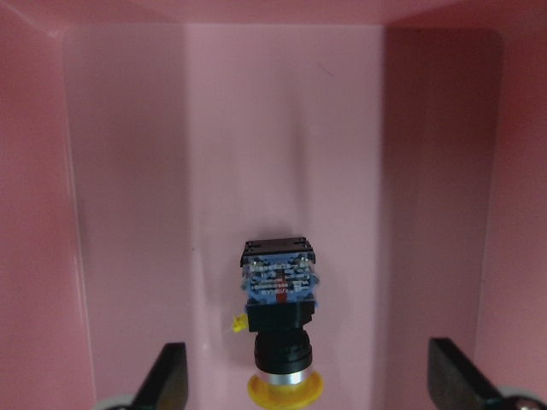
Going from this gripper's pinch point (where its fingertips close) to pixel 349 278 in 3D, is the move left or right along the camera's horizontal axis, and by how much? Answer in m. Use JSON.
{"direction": "right", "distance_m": 0.029}

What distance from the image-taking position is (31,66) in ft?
0.56

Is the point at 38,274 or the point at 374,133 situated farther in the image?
the point at 374,133

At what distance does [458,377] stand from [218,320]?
12.8 cm

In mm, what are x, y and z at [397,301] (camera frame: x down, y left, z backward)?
(53, -68, -220)

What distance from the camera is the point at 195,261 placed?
0.21 meters

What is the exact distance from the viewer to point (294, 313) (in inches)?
7.20

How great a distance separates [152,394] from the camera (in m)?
0.11

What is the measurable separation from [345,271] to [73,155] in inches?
5.94

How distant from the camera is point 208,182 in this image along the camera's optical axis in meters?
0.20

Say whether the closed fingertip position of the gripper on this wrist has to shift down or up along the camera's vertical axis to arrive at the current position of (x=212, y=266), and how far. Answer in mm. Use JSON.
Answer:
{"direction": "up", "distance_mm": 26}

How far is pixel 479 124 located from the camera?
0.20 m

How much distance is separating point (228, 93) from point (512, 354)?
0.20 metres

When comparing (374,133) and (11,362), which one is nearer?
(11,362)

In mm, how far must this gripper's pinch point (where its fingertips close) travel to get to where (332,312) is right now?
61

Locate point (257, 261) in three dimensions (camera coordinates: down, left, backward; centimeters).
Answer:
(2.5, 0.8, -18.0)

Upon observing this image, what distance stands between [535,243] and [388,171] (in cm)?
7.6

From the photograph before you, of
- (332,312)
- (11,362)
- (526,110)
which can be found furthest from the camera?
(332,312)

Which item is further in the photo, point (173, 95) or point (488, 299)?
point (488, 299)

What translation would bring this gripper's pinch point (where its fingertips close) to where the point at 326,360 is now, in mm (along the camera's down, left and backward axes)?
(29, -17, -63)

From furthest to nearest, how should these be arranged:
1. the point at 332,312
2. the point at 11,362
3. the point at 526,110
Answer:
the point at 332,312 > the point at 526,110 > the point at 11,362

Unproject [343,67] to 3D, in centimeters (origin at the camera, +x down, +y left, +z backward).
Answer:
(-6.9, -3.4, -19.6)

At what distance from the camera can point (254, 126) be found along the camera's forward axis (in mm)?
199

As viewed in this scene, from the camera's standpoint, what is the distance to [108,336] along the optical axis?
21.1cm

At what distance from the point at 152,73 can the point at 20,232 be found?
0.09m

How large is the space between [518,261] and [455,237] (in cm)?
3.2

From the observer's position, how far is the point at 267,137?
0.656 ft
